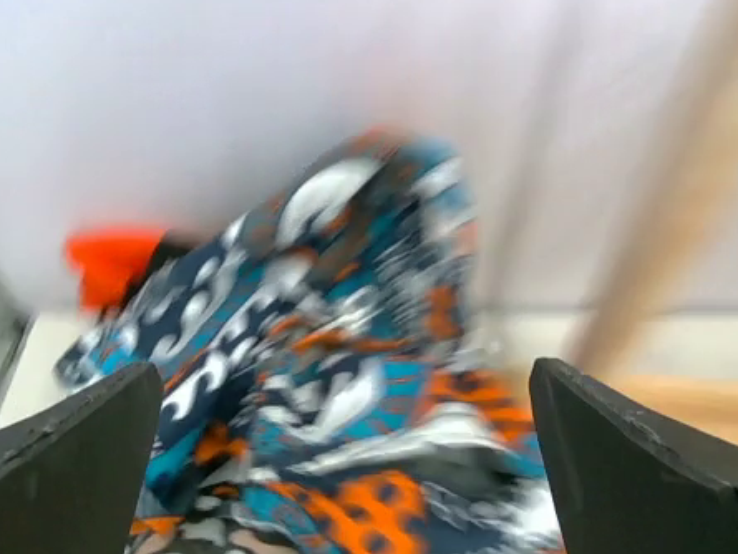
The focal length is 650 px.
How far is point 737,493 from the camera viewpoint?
7.4 centimetres

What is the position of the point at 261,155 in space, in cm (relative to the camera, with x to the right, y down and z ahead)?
(-9.3, -10.5, 55.7)

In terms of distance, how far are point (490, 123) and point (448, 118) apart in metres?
0.04

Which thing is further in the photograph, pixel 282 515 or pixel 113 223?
pixel 113 223

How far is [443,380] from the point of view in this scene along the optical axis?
0.40 metres

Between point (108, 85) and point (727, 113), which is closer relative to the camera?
point (727, 113)

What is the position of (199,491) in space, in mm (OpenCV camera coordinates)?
(-112, 141, 418)

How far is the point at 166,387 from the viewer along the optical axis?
1.443 feet

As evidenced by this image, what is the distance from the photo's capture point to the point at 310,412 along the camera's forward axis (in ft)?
1.25

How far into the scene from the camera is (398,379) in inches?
15.52

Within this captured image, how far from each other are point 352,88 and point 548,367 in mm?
414

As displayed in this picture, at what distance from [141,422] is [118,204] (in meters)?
0.50

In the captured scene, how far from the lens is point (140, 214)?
603 mm

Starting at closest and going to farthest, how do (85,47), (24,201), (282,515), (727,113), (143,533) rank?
(727,113) < (282,515) < (143,533) < (85,47) < (24,201)

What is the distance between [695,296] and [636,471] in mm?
695

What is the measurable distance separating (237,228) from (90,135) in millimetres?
168

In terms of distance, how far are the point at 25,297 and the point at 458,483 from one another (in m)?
0.54

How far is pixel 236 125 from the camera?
1.757ft

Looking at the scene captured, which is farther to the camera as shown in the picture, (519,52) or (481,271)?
(481,271)

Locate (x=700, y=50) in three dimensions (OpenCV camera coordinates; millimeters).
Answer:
(250, -171, 498)

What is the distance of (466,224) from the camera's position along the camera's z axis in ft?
1.56

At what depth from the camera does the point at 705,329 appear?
0.73m

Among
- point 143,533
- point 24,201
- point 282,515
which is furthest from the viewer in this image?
point 24,201
